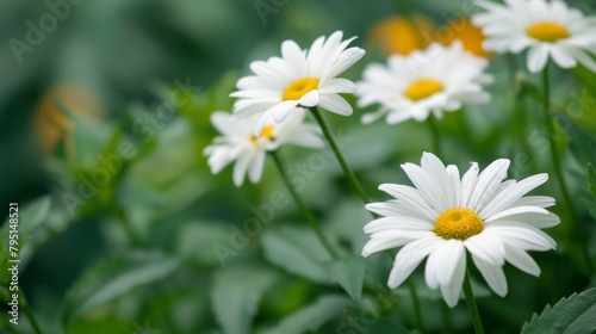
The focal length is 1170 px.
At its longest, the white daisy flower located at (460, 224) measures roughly 0.066 meters.
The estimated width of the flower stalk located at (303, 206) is 0.003 meters.
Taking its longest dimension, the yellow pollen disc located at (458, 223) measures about 0.016 meters.
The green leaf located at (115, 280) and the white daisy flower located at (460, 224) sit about 0.182 meters from each other.
